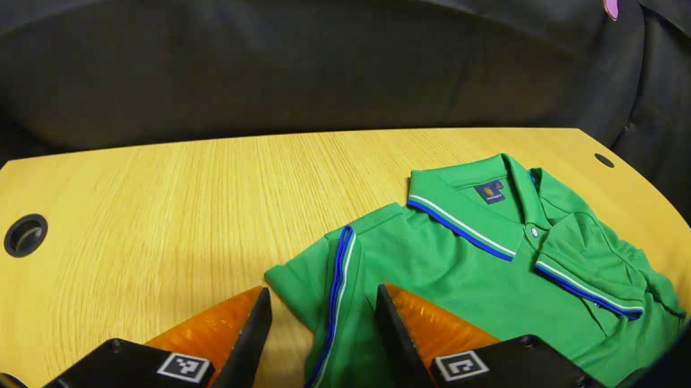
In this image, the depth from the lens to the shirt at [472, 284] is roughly 6.6 inches.
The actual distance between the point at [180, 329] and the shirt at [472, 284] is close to 6.6 inches.
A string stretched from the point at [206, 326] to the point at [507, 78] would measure 18.5 inches.
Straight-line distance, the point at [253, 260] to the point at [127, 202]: 4.8 inches.
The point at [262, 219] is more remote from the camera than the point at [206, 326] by 3.7 inches.
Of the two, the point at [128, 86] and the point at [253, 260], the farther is the point at [128, 86].
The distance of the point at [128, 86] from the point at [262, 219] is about 8.2 inches.
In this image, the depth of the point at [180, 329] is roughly 3.6 inches.
